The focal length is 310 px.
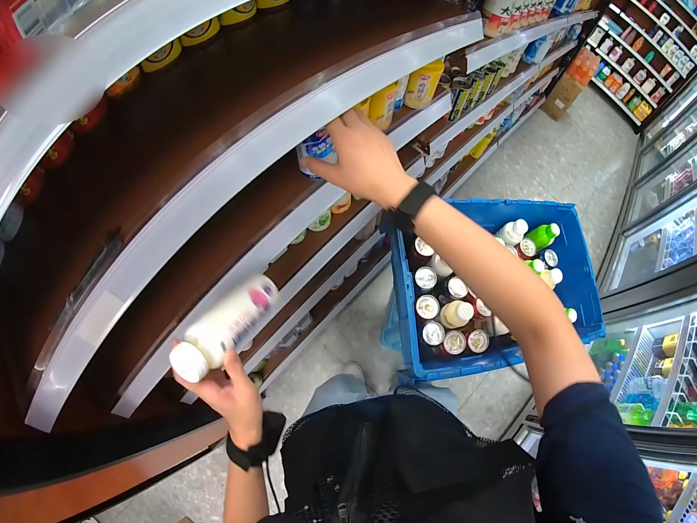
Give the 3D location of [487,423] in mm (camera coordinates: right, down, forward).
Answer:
(652, 778, 1201)

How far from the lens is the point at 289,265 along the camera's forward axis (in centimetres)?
68.0

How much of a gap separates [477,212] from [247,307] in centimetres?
71.4

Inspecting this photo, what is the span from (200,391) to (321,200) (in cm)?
33.1

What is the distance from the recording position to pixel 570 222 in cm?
74.5

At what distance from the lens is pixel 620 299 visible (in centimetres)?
102.6

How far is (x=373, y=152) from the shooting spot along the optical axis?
12.43 inches

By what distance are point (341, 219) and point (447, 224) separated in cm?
44.7

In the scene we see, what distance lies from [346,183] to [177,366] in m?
0.261

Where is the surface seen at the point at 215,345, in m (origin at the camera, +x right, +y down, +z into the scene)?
(-0.134, 0.082, 0.276)

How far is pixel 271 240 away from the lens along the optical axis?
43.7cm

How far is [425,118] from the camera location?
570 mm

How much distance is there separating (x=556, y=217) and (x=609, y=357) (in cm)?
88.1

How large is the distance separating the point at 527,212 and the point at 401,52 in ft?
1.994

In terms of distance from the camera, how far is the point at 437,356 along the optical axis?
728 millimetres

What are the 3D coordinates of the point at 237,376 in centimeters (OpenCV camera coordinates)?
(-12.0, 12.1, 29.5)

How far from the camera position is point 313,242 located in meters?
0.703

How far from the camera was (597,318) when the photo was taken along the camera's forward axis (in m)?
0.653
